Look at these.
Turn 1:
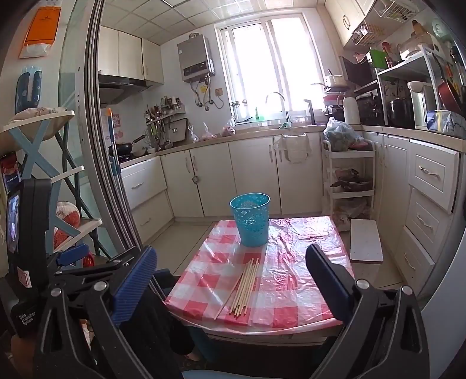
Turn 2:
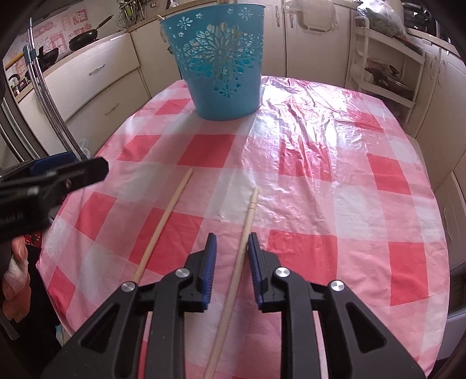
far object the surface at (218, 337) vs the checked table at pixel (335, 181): the checked table at pixel (335, 181)
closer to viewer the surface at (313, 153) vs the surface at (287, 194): the surface at (287, 194)
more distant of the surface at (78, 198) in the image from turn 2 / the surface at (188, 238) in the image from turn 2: the surface at (78, 198) in the image from turn 2
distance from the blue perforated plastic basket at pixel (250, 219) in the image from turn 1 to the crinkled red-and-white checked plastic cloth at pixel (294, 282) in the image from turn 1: 24.0 centimetres
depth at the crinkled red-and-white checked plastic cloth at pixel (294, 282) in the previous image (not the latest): 41.9 centimetres
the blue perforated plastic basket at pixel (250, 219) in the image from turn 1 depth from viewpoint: 57.0 centimetres
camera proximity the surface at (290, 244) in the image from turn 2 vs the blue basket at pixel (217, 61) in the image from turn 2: the surface at (290, 244) in the image from turn 2
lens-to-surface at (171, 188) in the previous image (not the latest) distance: 176.6 centimetres
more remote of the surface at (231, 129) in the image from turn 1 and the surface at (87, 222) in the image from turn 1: the surface at (231, 129) in the image from turn 1
